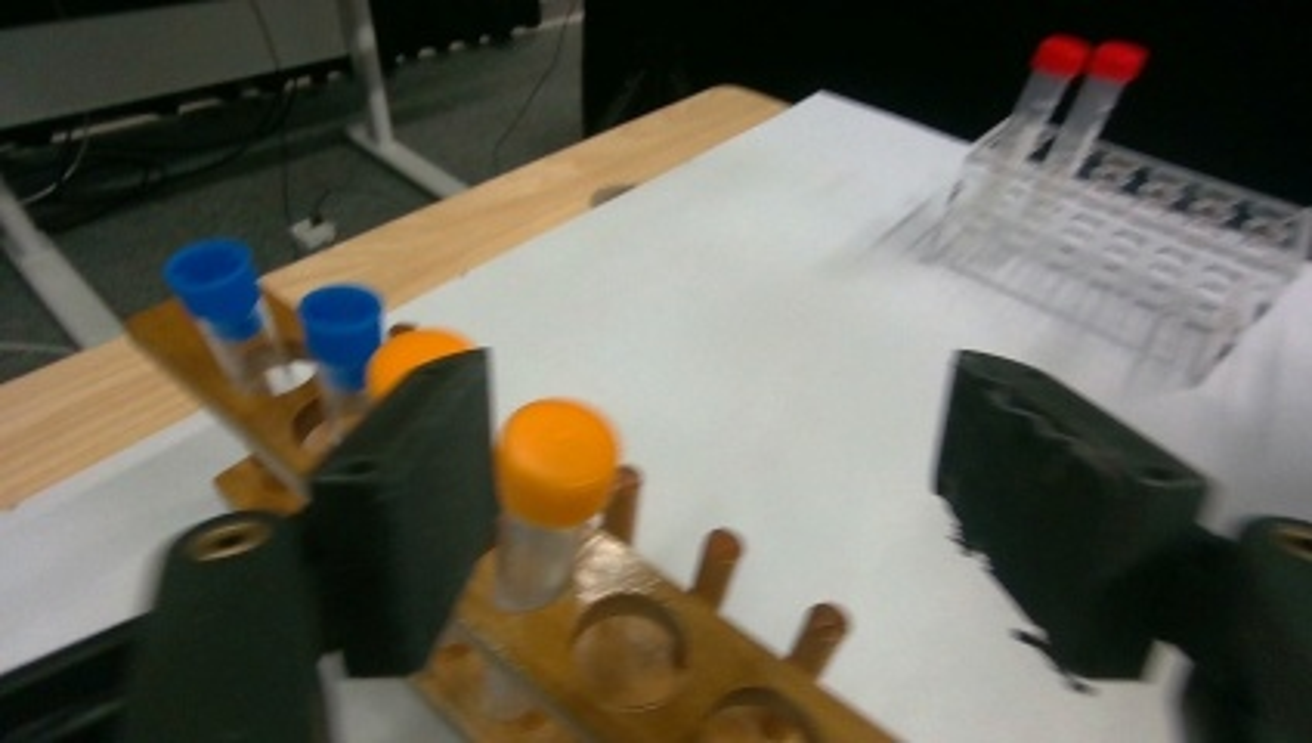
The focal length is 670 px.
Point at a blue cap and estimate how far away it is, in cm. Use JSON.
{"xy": [338, 311], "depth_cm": 14.0}
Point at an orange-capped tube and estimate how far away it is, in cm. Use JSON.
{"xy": [558, 444], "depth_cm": 11.5}
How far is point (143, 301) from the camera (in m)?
1.243
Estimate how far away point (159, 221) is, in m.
1.429
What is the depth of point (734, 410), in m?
0.301
